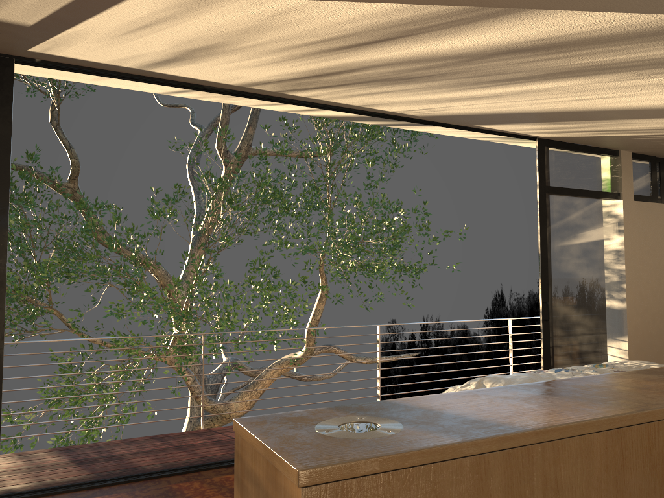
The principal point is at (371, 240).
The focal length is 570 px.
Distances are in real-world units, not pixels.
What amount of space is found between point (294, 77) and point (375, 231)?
15.5 ft

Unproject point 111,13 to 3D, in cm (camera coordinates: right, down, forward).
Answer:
(-106, -92, 232)

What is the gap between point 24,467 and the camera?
12.1ft

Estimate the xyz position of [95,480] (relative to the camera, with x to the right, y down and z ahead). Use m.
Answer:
(-1.66, 1.44, 3.45)

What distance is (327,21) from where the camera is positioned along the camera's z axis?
2.23 m

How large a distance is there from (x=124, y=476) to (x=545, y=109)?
11.5ft

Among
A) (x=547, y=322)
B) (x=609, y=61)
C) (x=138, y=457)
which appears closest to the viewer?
(x=609, y=61)

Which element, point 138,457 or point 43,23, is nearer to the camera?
point 43,23

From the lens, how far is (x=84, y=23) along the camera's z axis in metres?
2.50

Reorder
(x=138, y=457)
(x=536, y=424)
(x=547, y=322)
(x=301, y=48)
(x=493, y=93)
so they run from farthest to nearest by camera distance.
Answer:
1. (x=547, y=322)
2. (x=138, y=457)
3. (x=493, y=93)
4. (x=301, y=48)
5. (x=536, y=424)

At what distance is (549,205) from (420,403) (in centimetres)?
445

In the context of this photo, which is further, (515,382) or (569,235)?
(569,235)

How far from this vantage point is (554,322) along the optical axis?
5159mm

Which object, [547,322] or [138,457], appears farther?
[547,322]

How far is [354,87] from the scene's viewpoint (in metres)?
3.50

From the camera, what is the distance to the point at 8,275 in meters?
7.14

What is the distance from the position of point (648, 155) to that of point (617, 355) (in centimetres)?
208

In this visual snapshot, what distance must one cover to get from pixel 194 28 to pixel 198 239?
10754 mm

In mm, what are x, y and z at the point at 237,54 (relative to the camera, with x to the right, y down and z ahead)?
(-676, -930, 2872)

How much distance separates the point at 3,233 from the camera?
320cm

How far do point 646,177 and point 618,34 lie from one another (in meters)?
4.23

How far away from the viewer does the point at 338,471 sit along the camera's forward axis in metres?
0.73

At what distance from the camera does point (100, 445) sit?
416 centimetres
